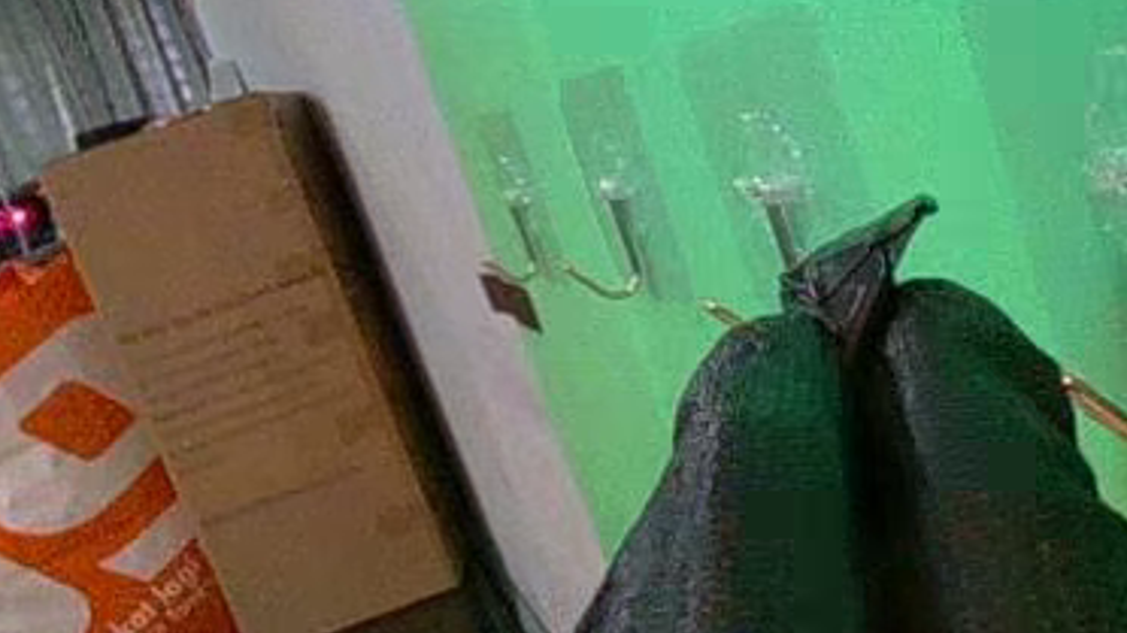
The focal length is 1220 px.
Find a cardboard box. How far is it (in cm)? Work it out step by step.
Location: (210, 225)
Edges: (171, 122), (357, 622)
Apparent size = √((357 − 171)² + (622 − 122)²) = 533 px
Real size ≈ 39.1 cm
Distance from the camera = focal length × real size ÷ apparent size = 1220 × 39.1 ÷ 533 = 89.5 cm
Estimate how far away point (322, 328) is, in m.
0.89
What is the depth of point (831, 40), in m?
0.17
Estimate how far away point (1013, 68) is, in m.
0.13
